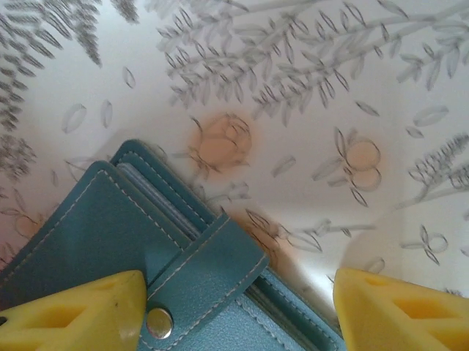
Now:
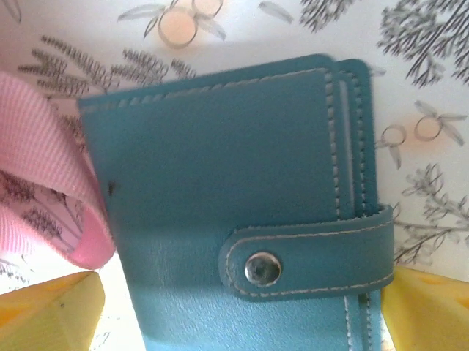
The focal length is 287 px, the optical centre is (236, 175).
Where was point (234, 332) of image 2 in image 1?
out of view
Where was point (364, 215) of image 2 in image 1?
moved
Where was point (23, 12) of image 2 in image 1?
out of view
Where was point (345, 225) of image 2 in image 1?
moved
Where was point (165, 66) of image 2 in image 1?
out of view
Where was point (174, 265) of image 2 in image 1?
out of view
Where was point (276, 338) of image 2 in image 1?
out of view
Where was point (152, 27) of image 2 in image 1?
out of view
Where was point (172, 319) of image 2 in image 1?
out of view
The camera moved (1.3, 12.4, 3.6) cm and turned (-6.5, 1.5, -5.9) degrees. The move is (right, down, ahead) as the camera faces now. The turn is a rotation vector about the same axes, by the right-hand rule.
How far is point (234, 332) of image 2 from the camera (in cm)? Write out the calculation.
Same point in image 1: out of view, so can't triangulate
Estimated depth ≈ 8.9 cm
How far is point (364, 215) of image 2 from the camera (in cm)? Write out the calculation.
Same point in image 1: it moved, so can't triangulate
Estimated depth ≈ 7.9 cm
